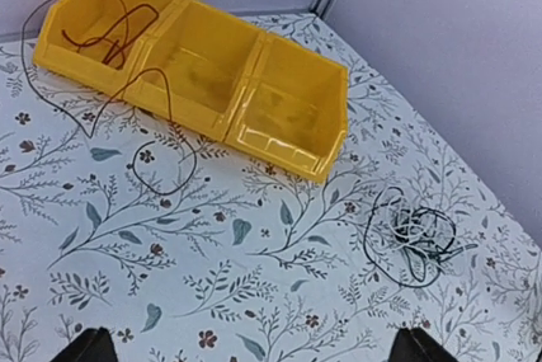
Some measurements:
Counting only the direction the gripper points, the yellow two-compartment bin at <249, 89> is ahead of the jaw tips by 37.7 cm.
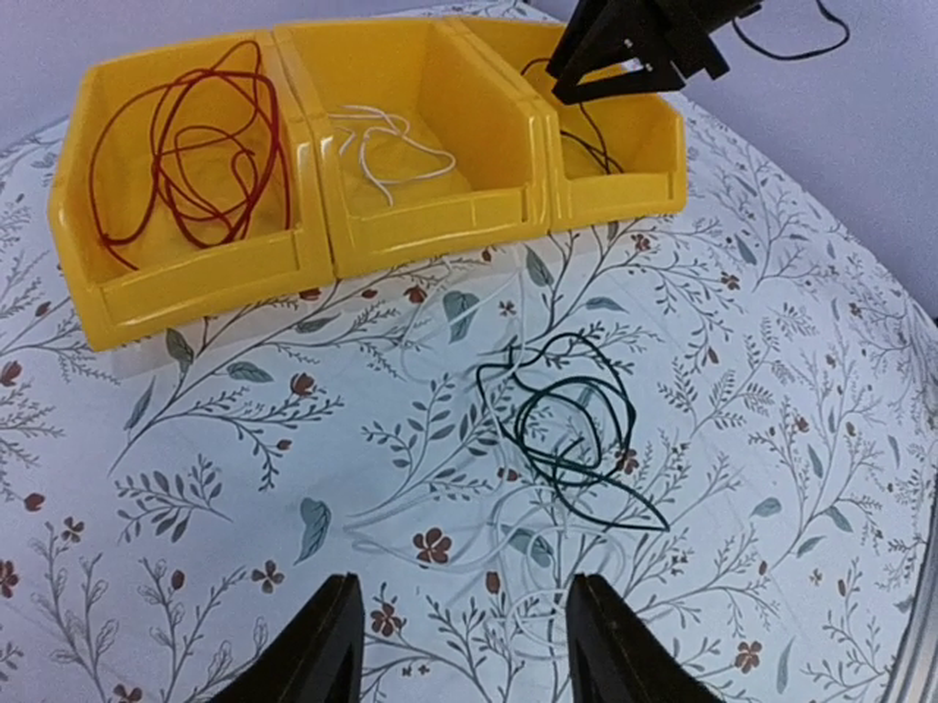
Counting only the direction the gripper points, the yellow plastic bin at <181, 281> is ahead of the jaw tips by 12.2 cm.
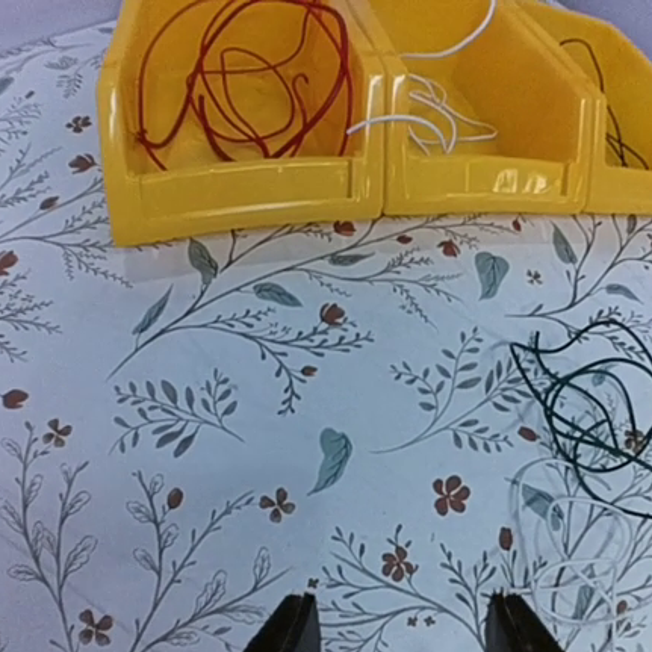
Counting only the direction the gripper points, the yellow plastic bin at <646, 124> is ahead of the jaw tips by 30.9 cm.
